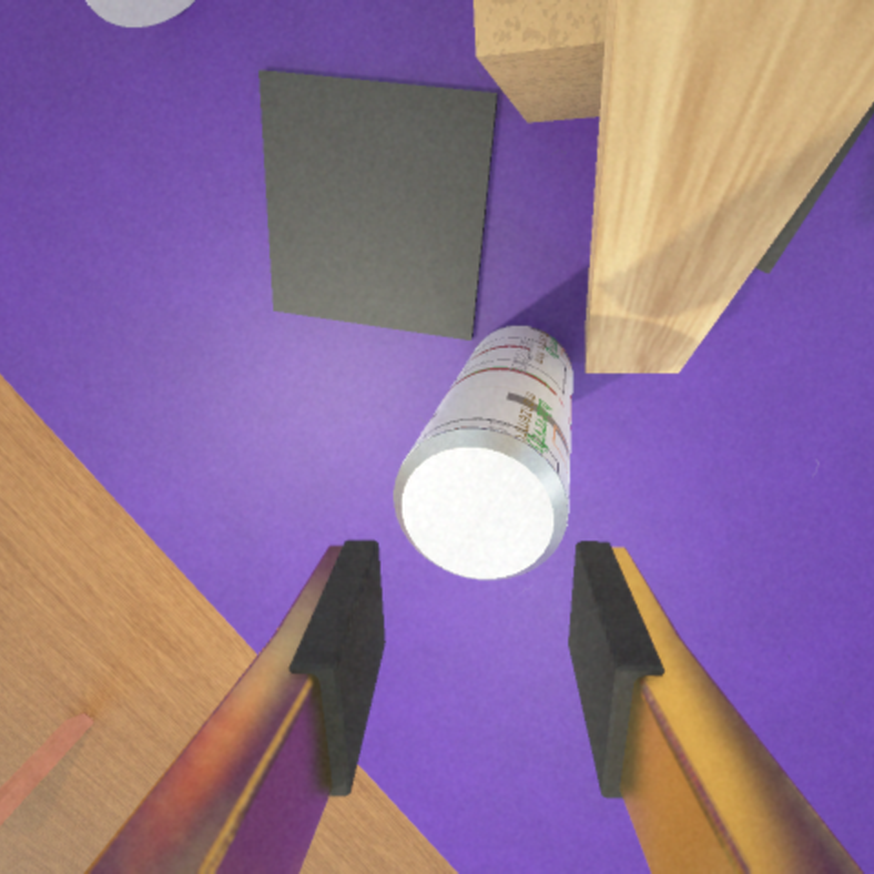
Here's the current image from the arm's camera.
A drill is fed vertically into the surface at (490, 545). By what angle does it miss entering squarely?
0°

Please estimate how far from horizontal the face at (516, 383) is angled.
90°

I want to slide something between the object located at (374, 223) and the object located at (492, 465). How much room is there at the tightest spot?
4 millimetres

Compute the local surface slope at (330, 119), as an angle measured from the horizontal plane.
0°

